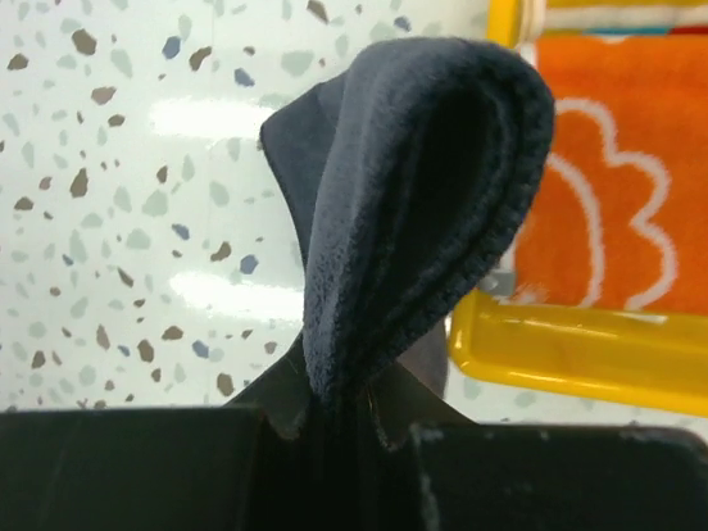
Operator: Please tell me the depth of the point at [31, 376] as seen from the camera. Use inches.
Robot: 17.0 in
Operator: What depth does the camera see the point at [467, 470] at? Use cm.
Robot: 3.1 cm
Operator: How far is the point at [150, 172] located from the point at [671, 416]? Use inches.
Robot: 15.1 in
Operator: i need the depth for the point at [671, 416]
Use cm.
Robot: 31.4 cm
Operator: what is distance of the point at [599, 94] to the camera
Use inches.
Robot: 8.8 in
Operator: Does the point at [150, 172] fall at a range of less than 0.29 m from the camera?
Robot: no
